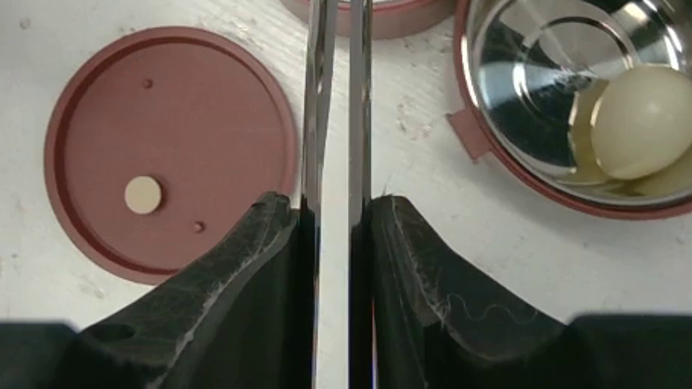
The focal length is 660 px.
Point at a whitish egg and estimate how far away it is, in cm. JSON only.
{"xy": [647, 117], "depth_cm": 31.6}
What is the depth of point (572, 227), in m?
0.358
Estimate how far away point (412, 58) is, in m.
0.374
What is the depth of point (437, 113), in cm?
37.0
